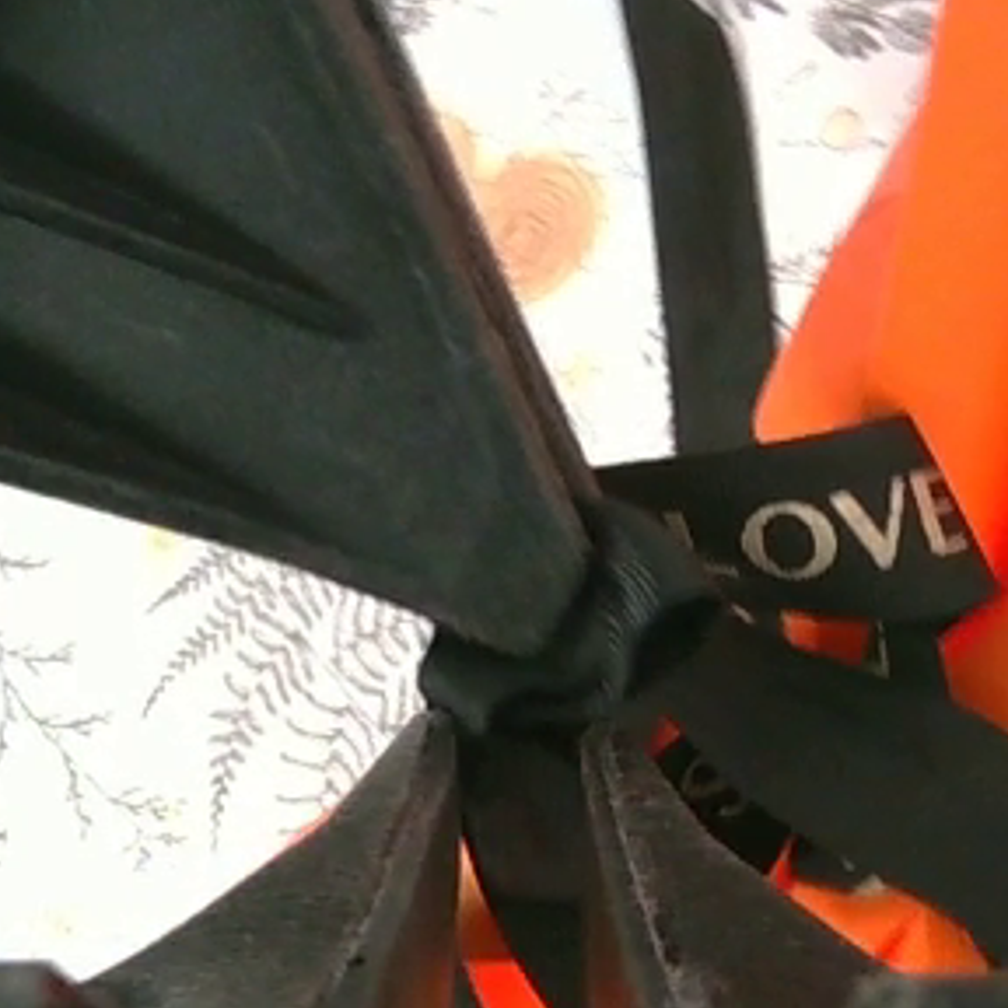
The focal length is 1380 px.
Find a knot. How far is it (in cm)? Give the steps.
Pixel: (645, 607)
Opposite edges: (463, 727), (681, 546)
Size in pixels = √((681 - 463)² + (727 - 546)²) = 283 px
Real size ≈ 2.9 cm
Depth = focal length · real size / size in pixels = 1380 · 2.9 / 283 = 14.1 cm
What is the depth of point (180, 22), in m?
0.113
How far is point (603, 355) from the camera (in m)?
0.308
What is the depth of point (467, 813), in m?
0.147
